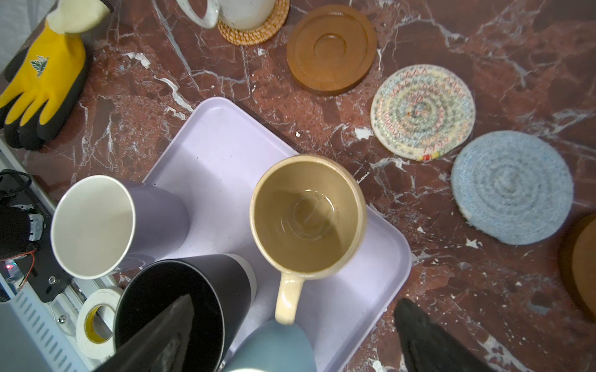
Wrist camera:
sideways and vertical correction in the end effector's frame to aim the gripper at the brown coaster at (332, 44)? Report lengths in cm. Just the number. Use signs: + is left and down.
(-5.0, -12.1)

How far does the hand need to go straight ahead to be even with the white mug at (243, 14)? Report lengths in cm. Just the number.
25.0

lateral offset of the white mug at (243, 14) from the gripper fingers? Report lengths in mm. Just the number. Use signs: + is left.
+60

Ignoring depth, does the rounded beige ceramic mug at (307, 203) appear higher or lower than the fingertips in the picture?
higher

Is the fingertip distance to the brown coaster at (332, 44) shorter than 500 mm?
yes

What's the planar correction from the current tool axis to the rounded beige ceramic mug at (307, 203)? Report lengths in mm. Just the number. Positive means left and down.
(-17, +31)

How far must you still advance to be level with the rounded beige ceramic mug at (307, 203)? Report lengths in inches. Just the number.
5.4

